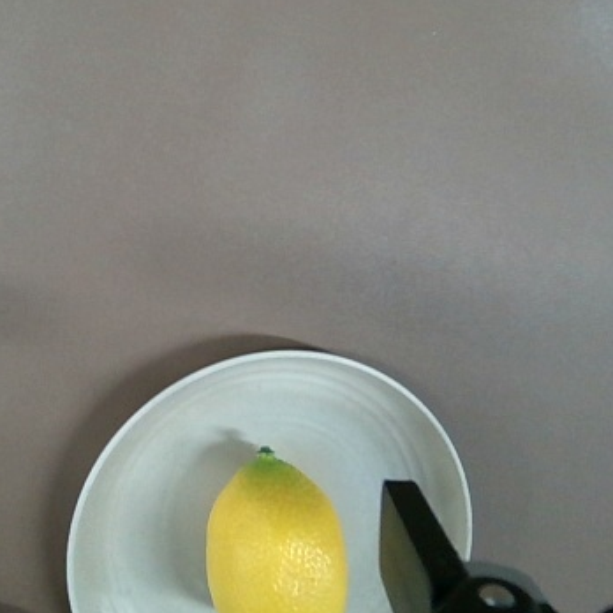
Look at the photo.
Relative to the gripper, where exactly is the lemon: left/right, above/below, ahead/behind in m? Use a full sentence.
Measured from the fingertips in the gripper frame, the lemon lies 0.031 m to the right, 0.072 m down and 0.108 m forward.

